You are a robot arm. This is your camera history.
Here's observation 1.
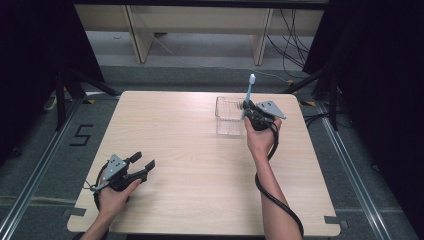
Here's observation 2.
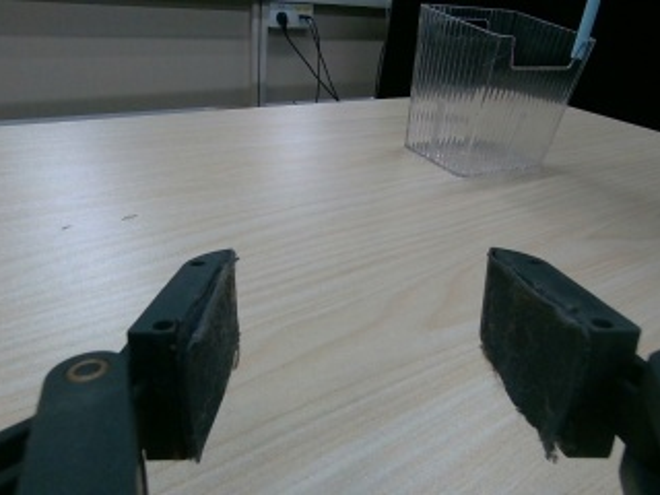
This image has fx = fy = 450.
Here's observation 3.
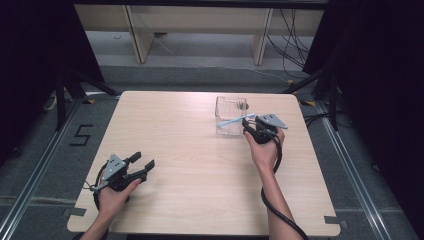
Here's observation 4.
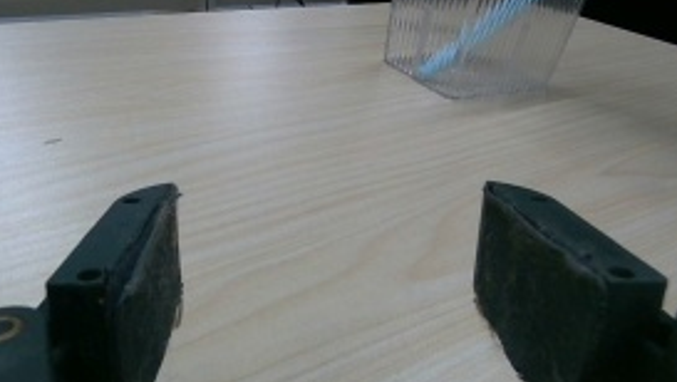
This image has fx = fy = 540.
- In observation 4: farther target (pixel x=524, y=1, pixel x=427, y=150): pixel x=524, y=1
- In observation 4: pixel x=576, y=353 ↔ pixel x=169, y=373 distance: 4.5 inches
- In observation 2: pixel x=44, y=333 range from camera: 6.9 inches
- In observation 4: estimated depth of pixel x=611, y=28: 24.4 inches
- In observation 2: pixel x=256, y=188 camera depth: 12.0 inches
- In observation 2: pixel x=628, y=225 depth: 12.3 inches
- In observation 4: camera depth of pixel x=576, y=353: 3.0 inches
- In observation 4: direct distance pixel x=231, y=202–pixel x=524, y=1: 9.1 inches
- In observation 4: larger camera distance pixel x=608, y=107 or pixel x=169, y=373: pixel x=608, y=107
